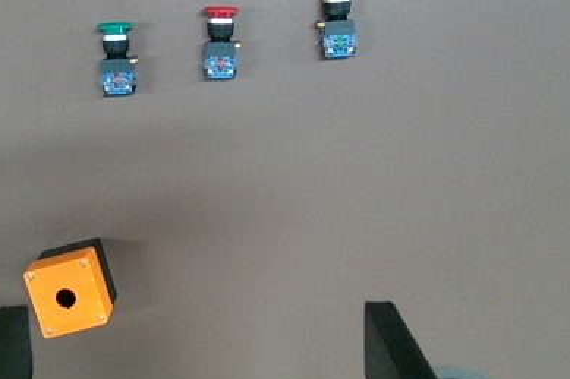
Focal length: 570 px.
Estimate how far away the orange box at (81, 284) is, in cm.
58.4
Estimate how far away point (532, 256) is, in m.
0.671
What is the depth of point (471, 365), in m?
0.687
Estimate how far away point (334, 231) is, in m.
0.662
